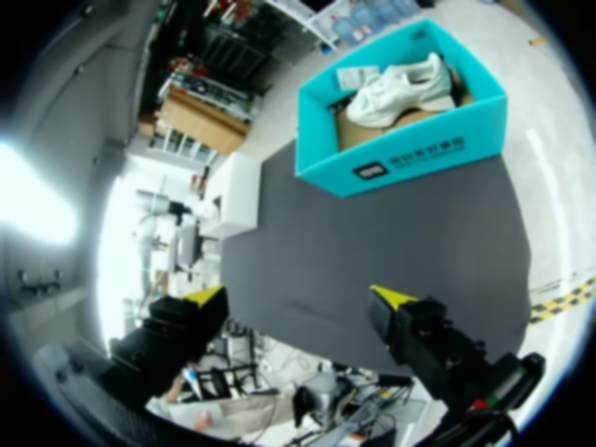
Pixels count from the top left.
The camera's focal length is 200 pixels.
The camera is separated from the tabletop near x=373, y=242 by 15.6 in.
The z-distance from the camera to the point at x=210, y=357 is 76.2 in.
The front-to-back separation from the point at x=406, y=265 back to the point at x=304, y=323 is 6.2 in.
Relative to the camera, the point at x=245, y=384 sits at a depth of 71.3 in.
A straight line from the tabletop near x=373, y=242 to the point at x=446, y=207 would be 6.8 in long.
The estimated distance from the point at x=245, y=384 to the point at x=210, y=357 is 22.8 in.
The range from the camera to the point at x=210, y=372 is 56.7 in.
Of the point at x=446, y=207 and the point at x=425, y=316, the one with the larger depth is the point at x=446, y=207.
